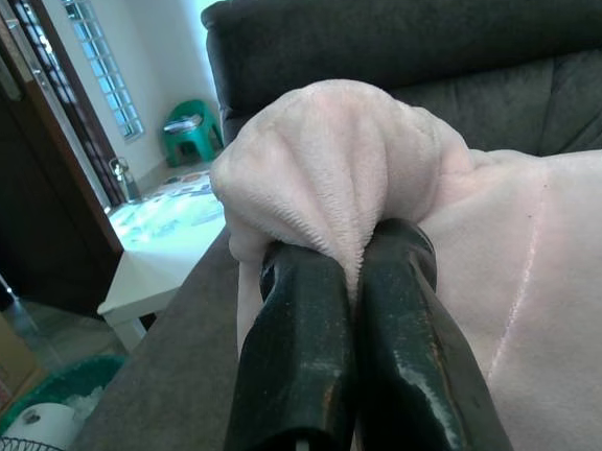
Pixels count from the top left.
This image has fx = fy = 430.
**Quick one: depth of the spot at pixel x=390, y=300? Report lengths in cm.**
about 7 cm

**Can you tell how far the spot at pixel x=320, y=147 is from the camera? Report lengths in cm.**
about 9 cm

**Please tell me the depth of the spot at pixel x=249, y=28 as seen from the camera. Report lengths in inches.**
about 29 in

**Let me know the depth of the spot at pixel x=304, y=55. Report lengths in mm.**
about 722 mm

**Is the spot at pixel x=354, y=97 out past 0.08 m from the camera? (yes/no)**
yes

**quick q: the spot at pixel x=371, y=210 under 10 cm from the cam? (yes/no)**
yes

